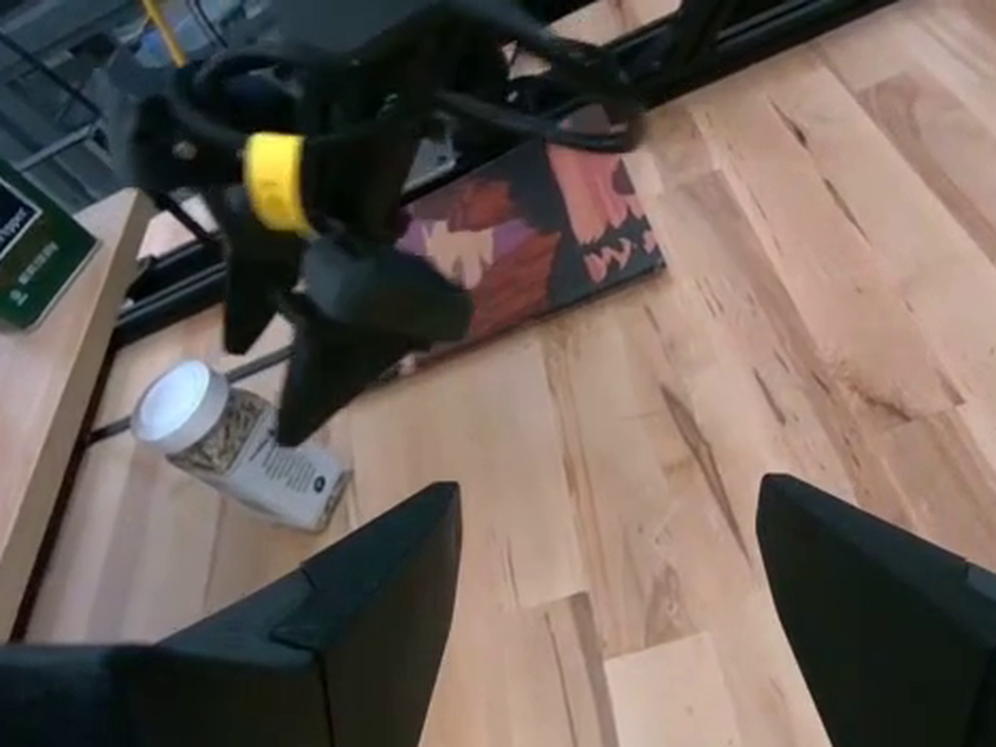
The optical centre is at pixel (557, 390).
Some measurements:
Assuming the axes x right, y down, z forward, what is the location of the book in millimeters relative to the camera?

-32, -99, 442

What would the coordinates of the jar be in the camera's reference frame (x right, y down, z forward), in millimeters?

-147, 23, 326

